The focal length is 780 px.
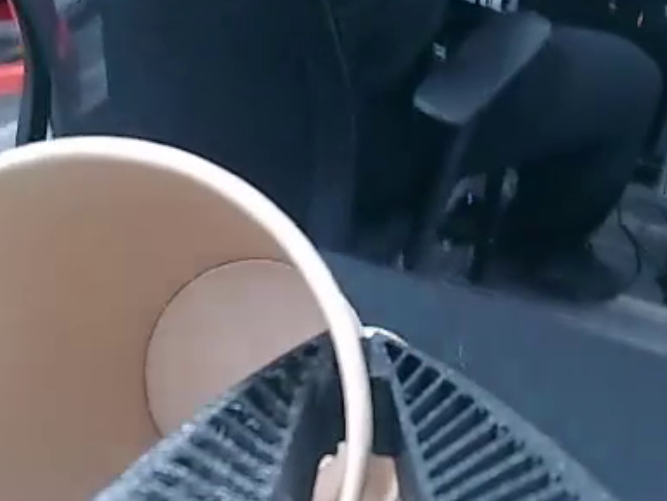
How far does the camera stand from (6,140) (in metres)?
1.656

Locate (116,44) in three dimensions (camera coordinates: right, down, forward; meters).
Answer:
(-0.181, -0.174, 0.672)

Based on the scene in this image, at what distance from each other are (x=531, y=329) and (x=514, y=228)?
0.912 metres

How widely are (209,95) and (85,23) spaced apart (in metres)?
0.124

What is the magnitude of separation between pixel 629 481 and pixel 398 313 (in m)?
0.140

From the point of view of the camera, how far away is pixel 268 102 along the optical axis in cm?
63.9

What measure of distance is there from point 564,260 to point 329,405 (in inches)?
52.08

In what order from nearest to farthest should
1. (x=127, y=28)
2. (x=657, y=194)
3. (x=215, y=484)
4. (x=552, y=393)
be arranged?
(x=215, y=484) → (x=552, y=393) → (x=127, y=28) → (x=657, y=194)

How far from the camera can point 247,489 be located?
0.094 meters

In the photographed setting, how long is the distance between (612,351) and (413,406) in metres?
0.319

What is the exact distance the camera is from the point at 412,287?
43.2 centimetres

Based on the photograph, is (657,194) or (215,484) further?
(657,194)

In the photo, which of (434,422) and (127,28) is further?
(127,28)

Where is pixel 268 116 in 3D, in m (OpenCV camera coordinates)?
(-0.053, -0.110, 0.648)

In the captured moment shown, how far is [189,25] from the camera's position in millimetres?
619

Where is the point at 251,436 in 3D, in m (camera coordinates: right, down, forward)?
(-0.010, 0.023, 0.102)

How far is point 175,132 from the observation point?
696 mm

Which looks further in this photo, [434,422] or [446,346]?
[446,346]

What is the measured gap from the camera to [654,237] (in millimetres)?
1437

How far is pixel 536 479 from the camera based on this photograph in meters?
0.094

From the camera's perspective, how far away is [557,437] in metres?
0.366

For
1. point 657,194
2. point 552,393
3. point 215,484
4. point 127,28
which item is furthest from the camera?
point 657,194
